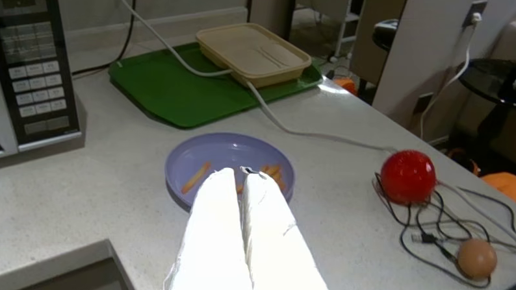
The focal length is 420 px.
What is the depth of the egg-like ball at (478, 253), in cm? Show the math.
Physical size ~ 5.5 cm
Opposite edges: (470, 279), (483, 240)
Apparent size = sqrt((483 - 470)**2 + (279 - 240)**2) = 41 px
Distance = focal length * physical size / apparent size = 420 * 5.5 / 41 = 56.3 cm
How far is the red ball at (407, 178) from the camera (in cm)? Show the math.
Physical size ~ 8.7 cm
Opposite edges: (399, 150), (415, 205)
Apparent size = sqrt((415 - 399)**2 + (205 - 150)**2) = 57 px
Distance = focal length * physical size / apparent size = 420 * 8.7 / 57 = 64.1 cm
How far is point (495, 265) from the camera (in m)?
0.542
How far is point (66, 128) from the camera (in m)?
0.645
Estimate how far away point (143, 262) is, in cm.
56.8
